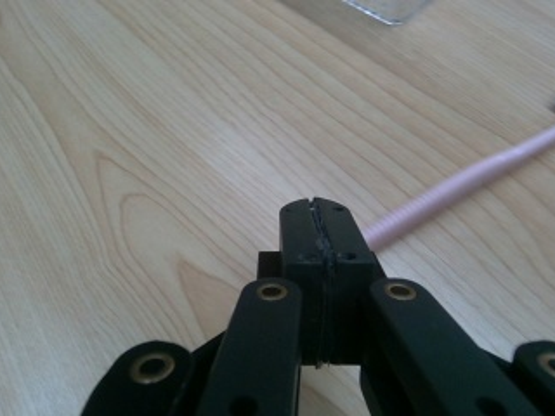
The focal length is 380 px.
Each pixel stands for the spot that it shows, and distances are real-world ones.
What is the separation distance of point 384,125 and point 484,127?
43mm

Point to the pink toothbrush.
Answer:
(469, 179)

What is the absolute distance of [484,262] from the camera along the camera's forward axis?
13.6 cm

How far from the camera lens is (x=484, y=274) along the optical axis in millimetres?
134

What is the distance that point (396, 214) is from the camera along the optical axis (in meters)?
0.15

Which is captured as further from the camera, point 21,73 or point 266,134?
point 21,73

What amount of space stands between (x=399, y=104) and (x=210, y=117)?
0.09 m

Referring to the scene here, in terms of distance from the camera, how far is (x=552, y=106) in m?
0.16

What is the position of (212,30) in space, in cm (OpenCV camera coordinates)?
(-3.6, -9.9, 21.0)

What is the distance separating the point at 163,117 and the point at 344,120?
0.09m

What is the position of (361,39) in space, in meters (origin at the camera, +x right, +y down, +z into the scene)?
(0.044, -0.088, 0.195)

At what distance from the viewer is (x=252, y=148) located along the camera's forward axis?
17.0cm

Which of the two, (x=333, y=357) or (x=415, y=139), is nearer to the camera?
(x=333, y=357)

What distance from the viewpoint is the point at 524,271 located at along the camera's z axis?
0.438 ft

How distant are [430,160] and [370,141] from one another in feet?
0.09

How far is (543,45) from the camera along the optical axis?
0.589ft

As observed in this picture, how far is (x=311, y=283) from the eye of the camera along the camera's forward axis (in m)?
0.08

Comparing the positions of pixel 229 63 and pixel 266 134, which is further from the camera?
pixel 229 63
